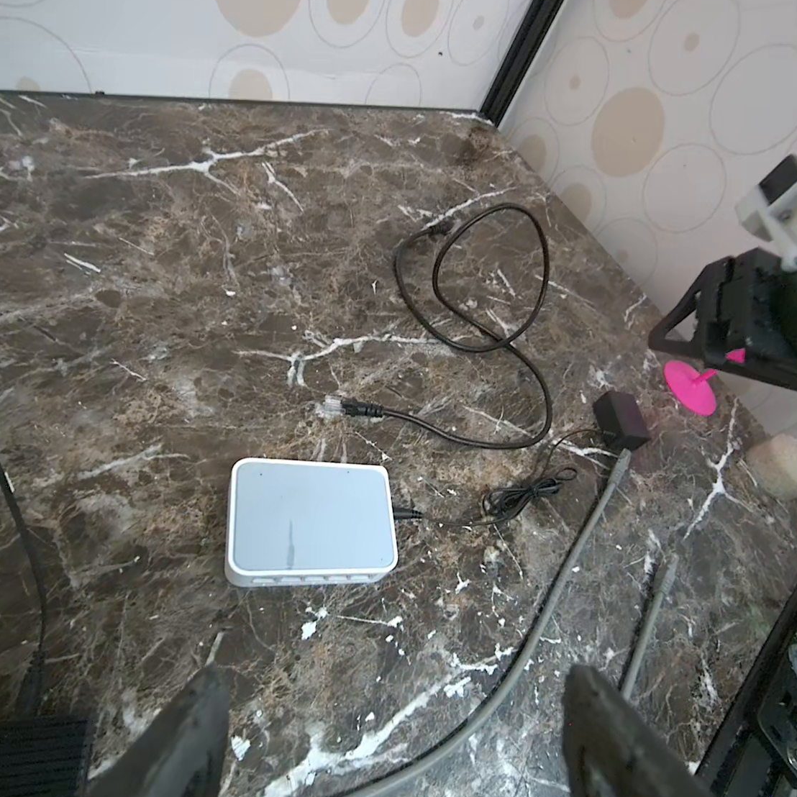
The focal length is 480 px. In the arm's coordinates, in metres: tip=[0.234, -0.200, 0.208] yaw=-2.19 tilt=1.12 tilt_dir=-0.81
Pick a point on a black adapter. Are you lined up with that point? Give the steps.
Black adapter: at (619, 421)
Where the gripper would land if lowered vertically: (248, 758)
Gap right in the picture: about 0.307 m
Gap up in the picture: about 0.255 m
Picture right, in the arm's axes = (cos(yaw), sin(yaw)) = (cos(-2.19), sin(-2.19)) = (-0.580, -0.814)
Picture up, in the arm's axes = (-sin(yaw), cos(yaw)) = (0.814, -0.580)
Move = gap right * picture right + gap up * picture up = 0.307 * (-0.580, -0.814) + 0.255 * (0.814, -0.580) = (0.030, -0.398) m
Target = tip + move = (0.234, -0.200) + (0.030, -0.398) = (0.264, -0.598) m
Length of the move = sqrt(0.030^2 + (-0.398)^2) = 0.399 m
Lined up (within 0.02 m)? 0.399 >= 0.02, so no
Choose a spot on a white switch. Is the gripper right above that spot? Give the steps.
White switch: at (310, 524)
Where the gripper would land if lowered vertically: (248, 758)
Gap right in the picture: about 0.017 m
Gap up in the picture: about 0.113 m
Picture right, in the arm's axes = (cos(yaw), sin(yaw)) = (cos(-2.19), sin(-2.19)) = (-0.580, -0.814)
Picture up, in the arm's axes = (-sin(yaw), cos(yaw)) = (0.814, -0.580)
Move = gap right * picture right + gap up * picture up = 0.017 * (-0.580, -0.814) + 0.113 * (0.814, -0.580) = (0.082, -0.079) m
Target = tip + move = (0.234, -0.200) + (0.082, -0.079) = (0.316, -0.279) m
Length of the move = sqrt(0.082^2 + (-0.079)^2) = 0.114 m
Lined up (within 0.02 m)? 0.114 >= 0.02, so no
